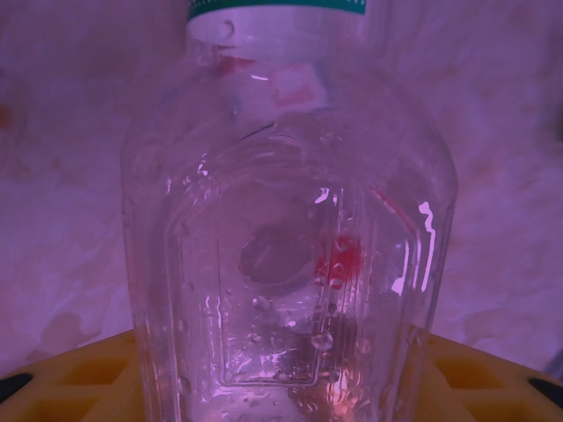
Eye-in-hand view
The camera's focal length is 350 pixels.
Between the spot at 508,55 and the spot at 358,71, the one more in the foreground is the spot at 358,71.
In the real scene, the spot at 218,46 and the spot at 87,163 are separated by 11.8 centimeters, point to point.
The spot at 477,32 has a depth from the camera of 27.2 centimeters.
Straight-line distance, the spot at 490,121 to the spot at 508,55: 5.7 centimeters.
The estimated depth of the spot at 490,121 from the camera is 27.7 centimeters.
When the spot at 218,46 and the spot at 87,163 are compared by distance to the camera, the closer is the spot at 218,46.
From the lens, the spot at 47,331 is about 21.4 centimeters away.
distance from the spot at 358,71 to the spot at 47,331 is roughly 23.9 centimeters
